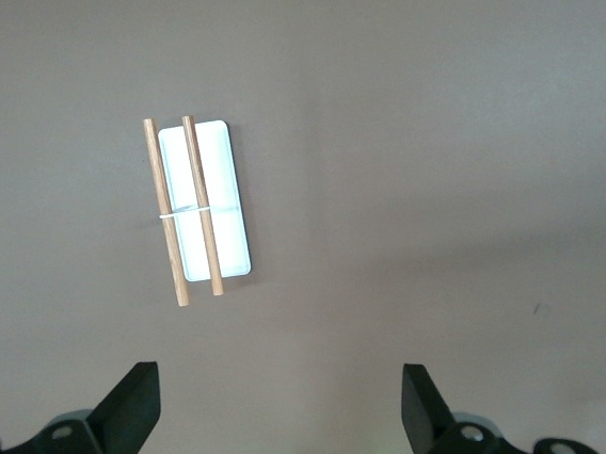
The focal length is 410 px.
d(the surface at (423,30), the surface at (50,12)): 0.559 m.
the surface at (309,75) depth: 0.626 m.
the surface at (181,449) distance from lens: 0.711 m.
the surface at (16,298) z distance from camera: 0.684 m.
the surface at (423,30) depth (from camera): 0.614 m.
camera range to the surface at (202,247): 0.651 m.
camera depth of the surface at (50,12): 0.625 m.
